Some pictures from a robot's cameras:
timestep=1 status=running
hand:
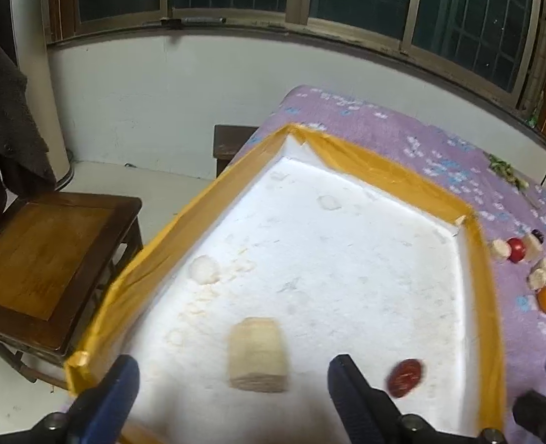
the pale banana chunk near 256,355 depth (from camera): 13.3 cm
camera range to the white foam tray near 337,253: 24.2 cm
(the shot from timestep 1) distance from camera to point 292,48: 116.3 cm
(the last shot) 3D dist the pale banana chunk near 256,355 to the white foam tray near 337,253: 12.9 cm
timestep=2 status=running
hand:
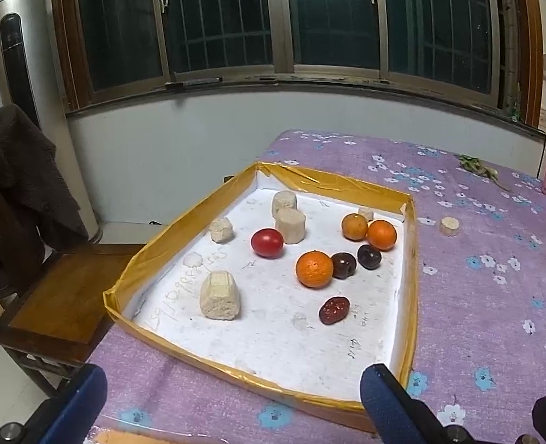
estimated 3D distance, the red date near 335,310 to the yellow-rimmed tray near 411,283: 7.6 cm
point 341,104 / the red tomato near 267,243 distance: 123.0 cm
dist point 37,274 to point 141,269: 74.8 cm
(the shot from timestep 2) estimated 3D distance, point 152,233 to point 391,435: 193.9 cm
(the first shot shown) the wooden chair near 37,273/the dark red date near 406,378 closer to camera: the dark red date
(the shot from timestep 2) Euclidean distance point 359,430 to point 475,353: 13.4 cm
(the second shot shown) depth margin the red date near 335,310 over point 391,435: 16.5 cm
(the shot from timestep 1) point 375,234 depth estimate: 27.2 cm
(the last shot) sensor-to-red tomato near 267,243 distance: 30.6 cm
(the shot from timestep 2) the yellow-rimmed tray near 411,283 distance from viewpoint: 24.9 cm
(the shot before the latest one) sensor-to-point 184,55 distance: 124.0 cm
